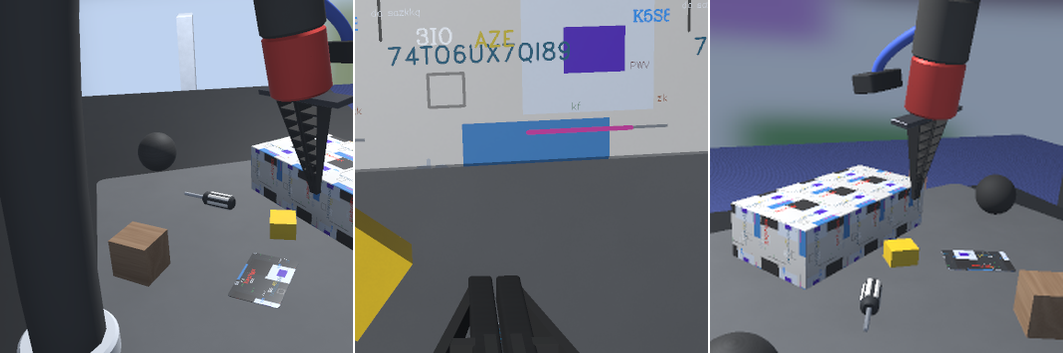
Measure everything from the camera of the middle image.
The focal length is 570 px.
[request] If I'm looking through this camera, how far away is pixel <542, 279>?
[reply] About 220 mm.
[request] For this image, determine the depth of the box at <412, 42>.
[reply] Estimated at 127 mm.
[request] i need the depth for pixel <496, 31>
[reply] 131 mm, roughly.
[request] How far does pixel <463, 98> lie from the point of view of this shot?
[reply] Roughly 131 mm.
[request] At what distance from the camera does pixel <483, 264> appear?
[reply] Roughly 214 mm.
